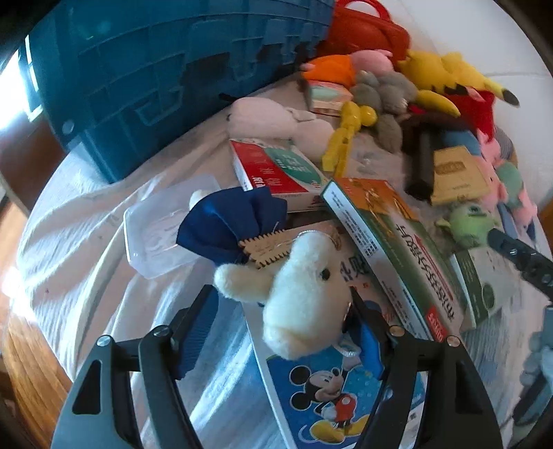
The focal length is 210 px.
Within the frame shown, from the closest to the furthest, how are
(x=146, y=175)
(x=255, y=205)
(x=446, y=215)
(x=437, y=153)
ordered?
(x=255, y=205) < (x=146, y=175) < (x=446, y=215) < (x=437, y=153)

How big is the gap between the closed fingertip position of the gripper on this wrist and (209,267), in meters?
0.06

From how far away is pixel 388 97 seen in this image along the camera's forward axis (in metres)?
0.24

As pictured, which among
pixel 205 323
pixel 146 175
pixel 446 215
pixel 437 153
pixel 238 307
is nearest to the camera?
pixel 205 323

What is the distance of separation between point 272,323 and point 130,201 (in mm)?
174

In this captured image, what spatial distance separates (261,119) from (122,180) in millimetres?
164

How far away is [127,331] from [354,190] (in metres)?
0.20

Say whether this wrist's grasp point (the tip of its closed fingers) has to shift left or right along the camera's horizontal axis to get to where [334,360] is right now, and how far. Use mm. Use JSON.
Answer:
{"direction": "right", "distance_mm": 32}

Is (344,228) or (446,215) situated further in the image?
(446,215)

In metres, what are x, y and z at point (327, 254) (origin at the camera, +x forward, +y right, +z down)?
(0.084, 0.021, 0.008)

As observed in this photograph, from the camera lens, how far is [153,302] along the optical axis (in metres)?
0.13

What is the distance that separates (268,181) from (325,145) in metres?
0.09

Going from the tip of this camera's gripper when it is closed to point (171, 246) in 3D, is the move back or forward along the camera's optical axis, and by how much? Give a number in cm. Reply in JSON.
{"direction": "forward", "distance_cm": 2.5}

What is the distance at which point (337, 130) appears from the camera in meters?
0.20

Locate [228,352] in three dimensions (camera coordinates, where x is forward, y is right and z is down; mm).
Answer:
(123, -32, 79)

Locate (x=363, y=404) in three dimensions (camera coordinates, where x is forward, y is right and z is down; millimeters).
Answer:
(84, 50, 98)

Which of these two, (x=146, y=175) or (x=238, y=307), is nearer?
(x=238, y=307)

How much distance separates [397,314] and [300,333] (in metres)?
0.08

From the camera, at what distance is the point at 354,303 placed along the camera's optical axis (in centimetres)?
8.8

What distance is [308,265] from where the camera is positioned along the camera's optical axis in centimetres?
8.2

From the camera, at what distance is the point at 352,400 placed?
0.09 m

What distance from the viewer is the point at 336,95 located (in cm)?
27.5

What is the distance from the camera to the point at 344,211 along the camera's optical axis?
0.447ft

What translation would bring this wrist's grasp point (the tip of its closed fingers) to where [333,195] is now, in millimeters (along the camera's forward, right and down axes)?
(11, 40, -61)

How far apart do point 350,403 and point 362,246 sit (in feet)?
0.32

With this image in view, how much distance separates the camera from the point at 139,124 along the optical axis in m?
0.15

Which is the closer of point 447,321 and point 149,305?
point 447,321
